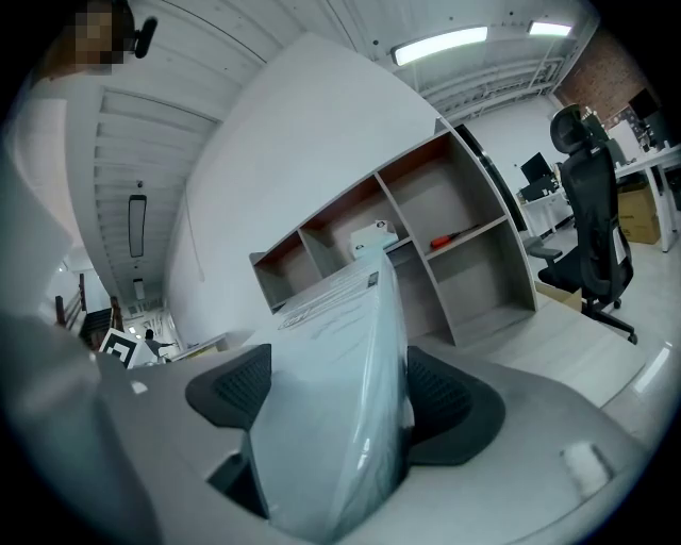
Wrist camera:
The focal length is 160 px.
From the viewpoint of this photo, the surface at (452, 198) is 17 in away.
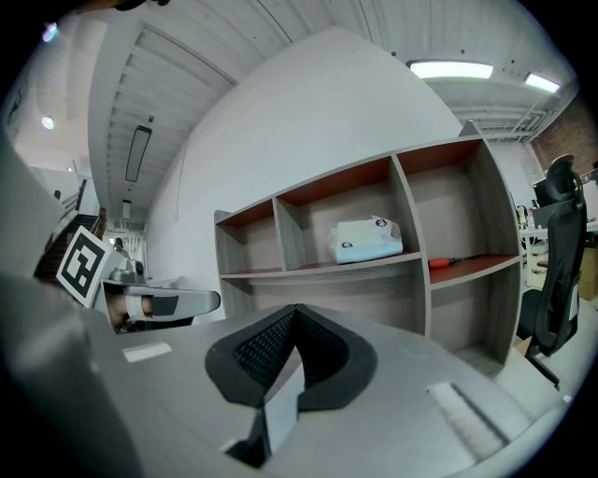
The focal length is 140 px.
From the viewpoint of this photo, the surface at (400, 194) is 10 in away.
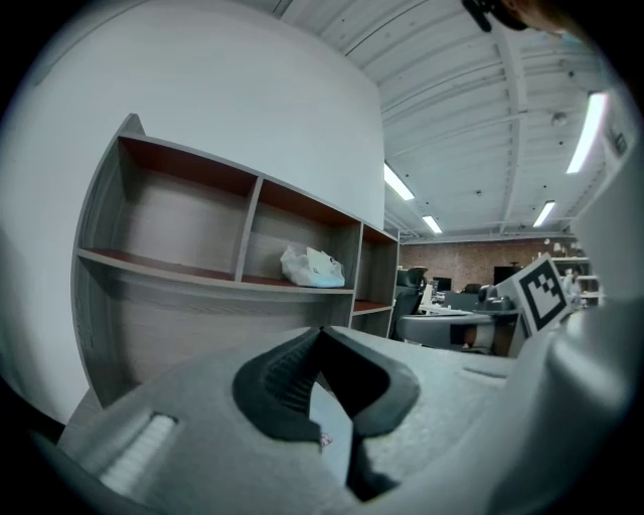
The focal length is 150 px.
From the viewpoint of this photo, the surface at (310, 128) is 19 in away.
